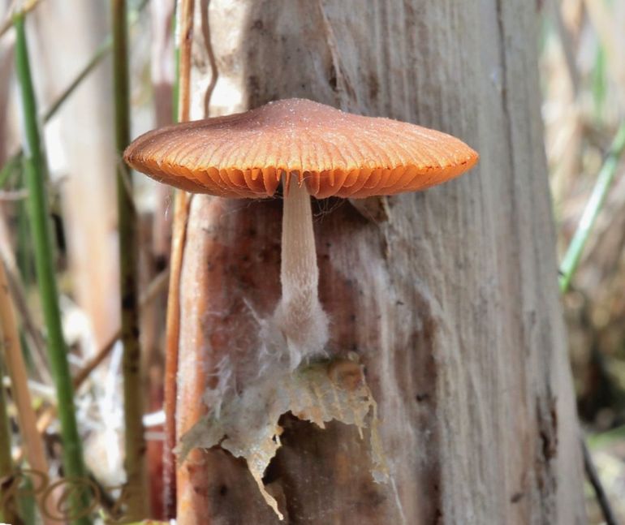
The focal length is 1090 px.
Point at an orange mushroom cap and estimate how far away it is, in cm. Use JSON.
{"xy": [299, 152], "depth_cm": 5.5}
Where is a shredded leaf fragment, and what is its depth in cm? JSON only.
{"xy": [297, 398], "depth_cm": 6.5}
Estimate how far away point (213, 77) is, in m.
0.069
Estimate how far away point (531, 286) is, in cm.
7.8
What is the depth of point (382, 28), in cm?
6.9
